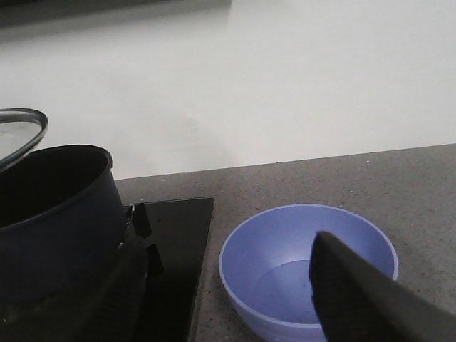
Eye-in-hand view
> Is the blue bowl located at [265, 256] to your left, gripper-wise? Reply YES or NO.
NO
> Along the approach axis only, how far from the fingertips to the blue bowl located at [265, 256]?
0.217 metres
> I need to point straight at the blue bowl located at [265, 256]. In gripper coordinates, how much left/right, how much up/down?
right by 0.040 metres / down by 0.154 metres
